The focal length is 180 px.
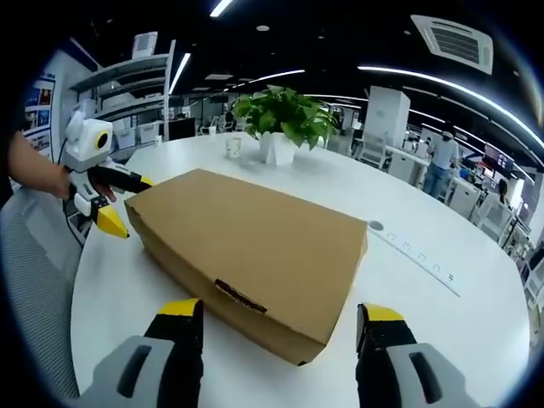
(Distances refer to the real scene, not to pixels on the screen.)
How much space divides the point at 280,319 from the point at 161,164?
81.1 centimetres

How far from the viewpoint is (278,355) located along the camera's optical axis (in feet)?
0.417

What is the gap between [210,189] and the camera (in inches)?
9.19

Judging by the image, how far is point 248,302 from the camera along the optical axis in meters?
0.098

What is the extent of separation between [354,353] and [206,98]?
23.871ft

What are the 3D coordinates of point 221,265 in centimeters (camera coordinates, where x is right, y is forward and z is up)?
(-3.7, 12.2, -4.4)

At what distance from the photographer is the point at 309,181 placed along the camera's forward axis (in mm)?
558

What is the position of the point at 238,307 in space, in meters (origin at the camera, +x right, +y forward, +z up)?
(-0.023, 0.105, -0.068)

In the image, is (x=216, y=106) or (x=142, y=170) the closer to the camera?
(x=142, y=170)

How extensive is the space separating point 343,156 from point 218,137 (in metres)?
0.940

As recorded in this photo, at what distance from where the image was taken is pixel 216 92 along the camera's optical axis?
5632 mm

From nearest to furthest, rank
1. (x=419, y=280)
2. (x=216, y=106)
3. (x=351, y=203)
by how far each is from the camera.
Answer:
(x=419, y=280) → (x=351, y=203) → (x=216, y=106)

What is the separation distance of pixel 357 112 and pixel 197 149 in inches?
234.93

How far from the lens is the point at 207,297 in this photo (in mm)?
138

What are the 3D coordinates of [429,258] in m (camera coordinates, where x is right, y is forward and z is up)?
(0.325, 0.259, -0.104)

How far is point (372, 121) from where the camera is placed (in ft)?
14.325

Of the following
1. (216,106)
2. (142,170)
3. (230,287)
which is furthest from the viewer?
(216,106)

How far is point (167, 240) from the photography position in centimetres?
14.2

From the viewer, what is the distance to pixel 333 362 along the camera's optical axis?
0.121 m

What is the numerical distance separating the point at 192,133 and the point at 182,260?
282.6 cm

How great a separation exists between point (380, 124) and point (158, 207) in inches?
223.49

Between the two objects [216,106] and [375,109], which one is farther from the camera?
[216,106]

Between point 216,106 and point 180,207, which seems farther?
point 216,106
